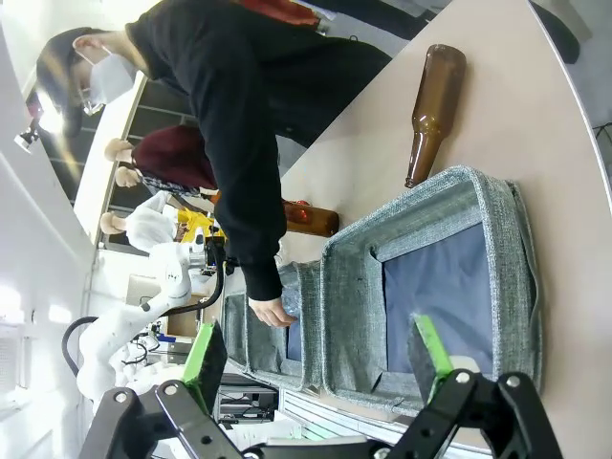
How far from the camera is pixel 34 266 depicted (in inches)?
106.97

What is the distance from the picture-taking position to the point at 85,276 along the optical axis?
4780 mm

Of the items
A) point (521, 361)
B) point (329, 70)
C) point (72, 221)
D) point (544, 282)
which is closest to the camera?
point (521, 361)

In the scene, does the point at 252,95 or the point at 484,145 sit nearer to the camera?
the point at 484,145

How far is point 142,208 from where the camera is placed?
2.48 metres

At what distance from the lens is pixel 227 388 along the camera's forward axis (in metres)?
2.31

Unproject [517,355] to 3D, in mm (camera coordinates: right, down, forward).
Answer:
(172, 97, 233)

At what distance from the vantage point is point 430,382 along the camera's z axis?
104 mm

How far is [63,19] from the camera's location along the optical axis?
9.695 ft

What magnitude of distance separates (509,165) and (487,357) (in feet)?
0.67

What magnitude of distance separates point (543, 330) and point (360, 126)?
497mm

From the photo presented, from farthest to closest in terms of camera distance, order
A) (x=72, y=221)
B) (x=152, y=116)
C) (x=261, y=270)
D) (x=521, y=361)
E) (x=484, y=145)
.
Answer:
(x=152, y=116)
(x=72, y=221)
(x=261, y=270)
(x=484, y=145)
(x=521, y=361)

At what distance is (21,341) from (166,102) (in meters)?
5.14

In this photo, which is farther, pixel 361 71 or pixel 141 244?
pixel 141 244

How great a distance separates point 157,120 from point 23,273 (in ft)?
13.70

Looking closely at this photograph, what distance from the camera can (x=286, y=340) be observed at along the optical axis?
77.9cm

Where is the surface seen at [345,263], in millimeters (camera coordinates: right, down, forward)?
(59, 40, 516)

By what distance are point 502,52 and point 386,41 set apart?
6.618ft

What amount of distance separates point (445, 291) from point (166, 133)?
6.437 ft

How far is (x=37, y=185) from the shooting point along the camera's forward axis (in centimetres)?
258.1

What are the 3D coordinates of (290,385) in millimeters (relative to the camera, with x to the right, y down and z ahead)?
(-28, 256, 554)

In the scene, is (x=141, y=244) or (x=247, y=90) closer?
(x=247, y=90)

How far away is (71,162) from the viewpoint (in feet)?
16.29
